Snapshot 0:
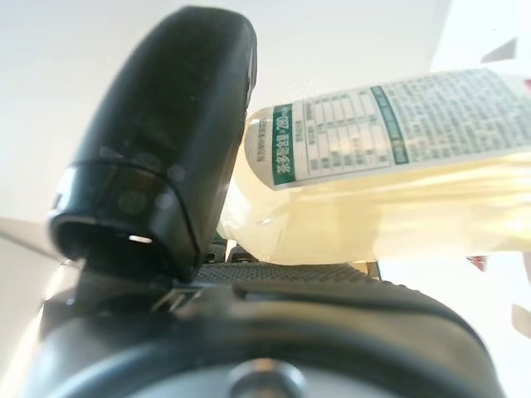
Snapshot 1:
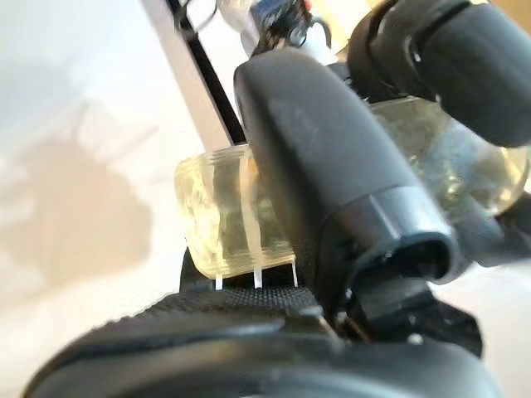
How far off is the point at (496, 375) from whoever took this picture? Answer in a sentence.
The point at (496, 375) sits about 0.257 m away.

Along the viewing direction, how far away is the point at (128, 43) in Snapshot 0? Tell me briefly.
Roughly 0.215 m.

